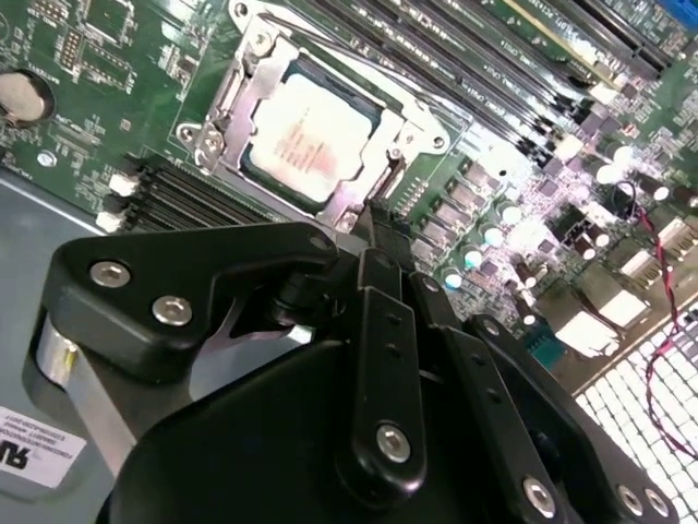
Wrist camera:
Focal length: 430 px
(1) Ranking the spot at pixel (216, 336) and the spot at pixel (122, 155) by distance from the camera, which comes out farther?
Solution: spot at pixel (122, 155)
(2) The spot at pixel (520, 321) is further than the spot at pixel (574, 178) by how much, in cm? Leave out the unit.
Solution: 3.7
(3) Of the spot at pixel (538, 383) and the spot at pixel (552, 487), which sits deeper in the scene?
Solution: spot at pixel (538, 383)
(4) Measure the straight-line distance from the spot at pixel (216, 336) to the spot at pixel (369, 157). I need it in cm. Leave out the unit.
Solution: 11.4
(5) Kindly provide the distance between the spot at pixel (574, 178) and the spot at pixel (538, 383). I need it in cm. Leave out the unit.
Solution: 12.2
(6) How far off is the spot at pixel (369, 157) from whoever took this picture, in cm? Leave out the unit.
Solution: 18.3
